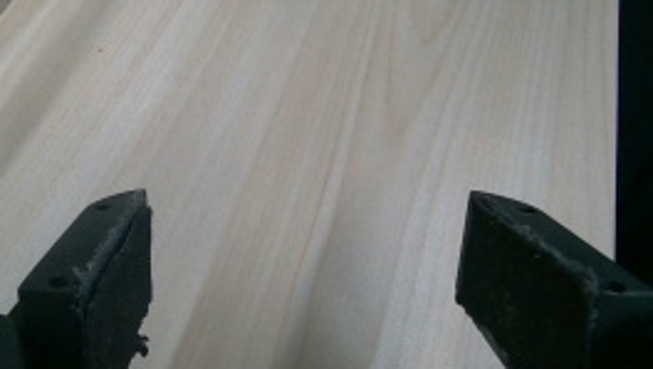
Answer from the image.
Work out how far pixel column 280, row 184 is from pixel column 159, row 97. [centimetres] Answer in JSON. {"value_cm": 4.4}
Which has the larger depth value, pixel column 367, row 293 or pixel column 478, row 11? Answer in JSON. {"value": "pixel column 478, row 11"}
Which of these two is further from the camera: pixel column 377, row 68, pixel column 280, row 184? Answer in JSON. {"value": "pixel column 377, row 68"}
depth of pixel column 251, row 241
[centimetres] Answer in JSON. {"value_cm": 13.9}
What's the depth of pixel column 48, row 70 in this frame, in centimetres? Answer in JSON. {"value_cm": 14.9}
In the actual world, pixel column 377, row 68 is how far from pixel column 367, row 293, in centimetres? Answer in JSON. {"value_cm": 7.5}
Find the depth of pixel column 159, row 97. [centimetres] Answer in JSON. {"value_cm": 15.4}
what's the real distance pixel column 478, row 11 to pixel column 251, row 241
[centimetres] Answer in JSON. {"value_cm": 12.2}
